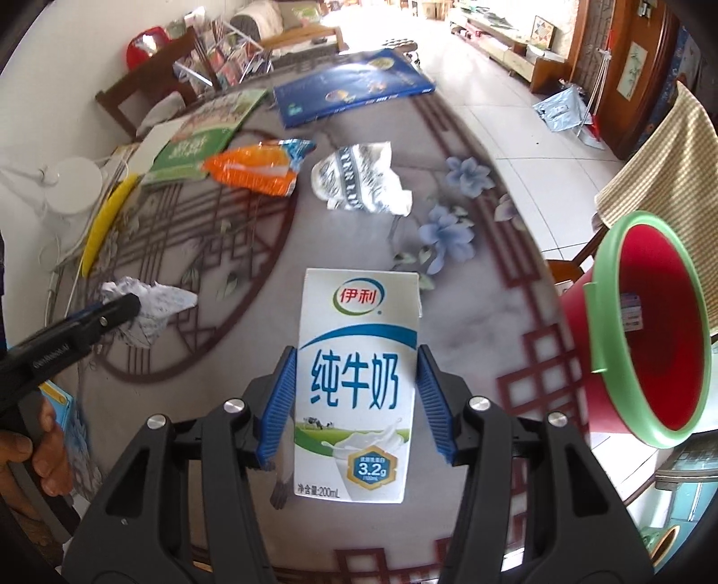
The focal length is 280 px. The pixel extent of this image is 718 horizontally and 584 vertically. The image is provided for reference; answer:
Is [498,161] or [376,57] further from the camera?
[498,161]

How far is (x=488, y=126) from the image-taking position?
4.558ft

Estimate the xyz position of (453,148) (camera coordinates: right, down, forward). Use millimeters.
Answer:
(120, -166, 300)

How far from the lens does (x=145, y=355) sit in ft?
0.798

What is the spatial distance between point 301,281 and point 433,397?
0.184m

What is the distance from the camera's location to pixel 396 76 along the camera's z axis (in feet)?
1.258

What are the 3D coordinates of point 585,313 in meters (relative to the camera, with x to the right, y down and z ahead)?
(0.210, 0.030, 0.189)

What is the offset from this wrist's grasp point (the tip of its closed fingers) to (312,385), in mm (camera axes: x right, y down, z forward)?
(-20, 7, -20)

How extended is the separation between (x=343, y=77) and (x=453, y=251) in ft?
1.300

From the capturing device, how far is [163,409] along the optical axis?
0.215 metres

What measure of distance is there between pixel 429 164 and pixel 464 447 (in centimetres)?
29.7

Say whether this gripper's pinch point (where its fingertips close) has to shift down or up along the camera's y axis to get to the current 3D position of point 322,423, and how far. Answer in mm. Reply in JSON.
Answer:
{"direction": "down", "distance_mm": 23}

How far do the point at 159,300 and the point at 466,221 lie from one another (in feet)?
0.927

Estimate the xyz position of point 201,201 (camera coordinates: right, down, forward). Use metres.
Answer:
(-0.214, -0.111, 0.326)

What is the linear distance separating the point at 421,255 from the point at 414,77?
356mm

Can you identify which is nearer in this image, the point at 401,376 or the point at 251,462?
the point at 251,462

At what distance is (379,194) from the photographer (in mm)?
233

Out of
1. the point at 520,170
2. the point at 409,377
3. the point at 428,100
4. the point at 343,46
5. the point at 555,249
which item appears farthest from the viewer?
the point at 343,46

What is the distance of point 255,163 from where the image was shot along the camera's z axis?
254mm

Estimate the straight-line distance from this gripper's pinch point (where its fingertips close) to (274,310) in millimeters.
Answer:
139

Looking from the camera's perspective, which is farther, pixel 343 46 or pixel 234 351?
pixel 343 46

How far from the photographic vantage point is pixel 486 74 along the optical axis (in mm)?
1730

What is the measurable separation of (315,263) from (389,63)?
1.454ft

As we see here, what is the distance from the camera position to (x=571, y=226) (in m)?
1.038

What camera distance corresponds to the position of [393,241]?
0.256 m

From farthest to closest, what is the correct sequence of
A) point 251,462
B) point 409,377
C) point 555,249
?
point 555,249 > point 409,377 > point 251,462

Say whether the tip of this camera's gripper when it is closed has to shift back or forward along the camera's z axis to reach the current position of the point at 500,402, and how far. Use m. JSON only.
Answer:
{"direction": "forward", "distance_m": 0.053}
